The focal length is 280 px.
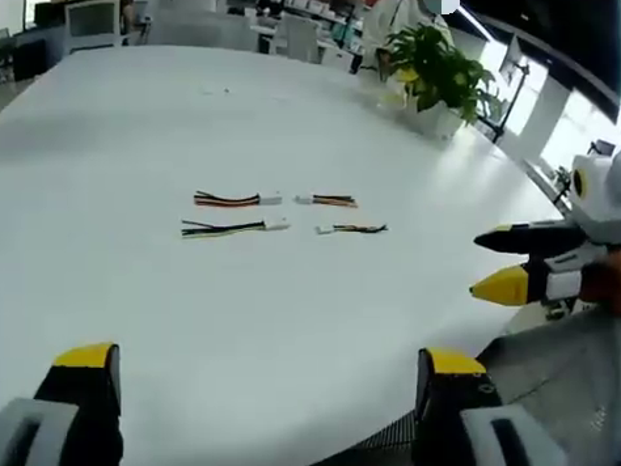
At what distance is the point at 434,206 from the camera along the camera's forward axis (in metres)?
0.43

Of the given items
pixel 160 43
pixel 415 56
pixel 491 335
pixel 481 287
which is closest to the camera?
pixel 481 287

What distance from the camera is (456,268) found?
325 millimetres

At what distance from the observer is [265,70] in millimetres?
754

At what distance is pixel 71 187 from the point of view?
20.6cm

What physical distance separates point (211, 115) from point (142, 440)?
1.450ft

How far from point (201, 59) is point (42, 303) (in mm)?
843

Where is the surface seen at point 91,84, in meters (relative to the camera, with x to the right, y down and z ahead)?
(-0.470, -0.328, 0.394)

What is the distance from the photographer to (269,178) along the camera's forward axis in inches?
12.74

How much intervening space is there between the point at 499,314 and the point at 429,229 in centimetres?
16.0

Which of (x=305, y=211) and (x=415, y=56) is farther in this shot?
(x=415, y=56)

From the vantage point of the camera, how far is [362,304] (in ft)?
0.78

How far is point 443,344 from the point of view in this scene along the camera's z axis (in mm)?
232

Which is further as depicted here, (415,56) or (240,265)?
(415,56)

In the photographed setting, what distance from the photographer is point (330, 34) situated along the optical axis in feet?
13.21

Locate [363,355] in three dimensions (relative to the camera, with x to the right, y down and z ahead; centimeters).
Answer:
(4.4, 9.6, 20.1)

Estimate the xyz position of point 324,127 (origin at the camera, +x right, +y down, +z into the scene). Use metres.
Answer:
(0.030, -0.203, 0.508)

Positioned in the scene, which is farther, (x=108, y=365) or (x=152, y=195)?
(x=152, y=195)

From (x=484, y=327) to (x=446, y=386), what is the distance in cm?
25.4

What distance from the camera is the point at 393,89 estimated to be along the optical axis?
0.76m

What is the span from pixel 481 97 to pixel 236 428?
87.2 cm

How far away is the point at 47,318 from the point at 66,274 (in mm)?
42

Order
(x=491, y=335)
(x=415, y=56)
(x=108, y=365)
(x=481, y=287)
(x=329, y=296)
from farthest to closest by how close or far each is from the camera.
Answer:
(x=415, y=56)
(x=491, y=335)
(x=329, y=296)
(x=481, y=287)
(x=108, y=365)
